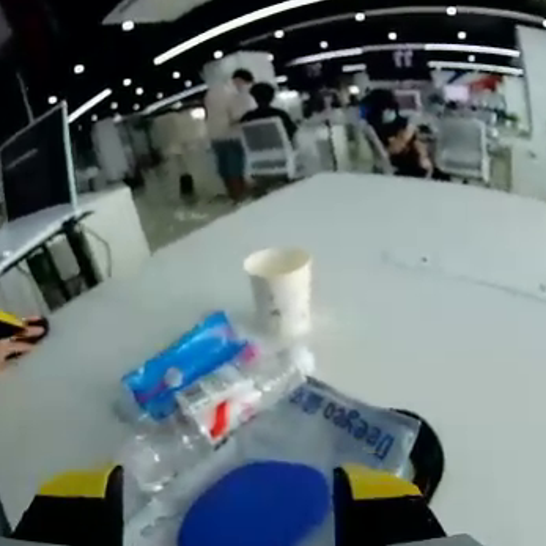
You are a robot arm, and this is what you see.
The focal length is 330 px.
### The spot occupied by the blue plastic packet at pixel (211, 345) is where the paper cup at pixel (282, 318) needs to end up; what move in the camera's left/right, up/down and forward/back directions gets it there? I need it in cm. Use signs: + is right and down and forward.
(-7.4, +2.7, -1.6)

### Does the paper cup have a width smaller than 3.6 centimeters? Yes or no?
No.

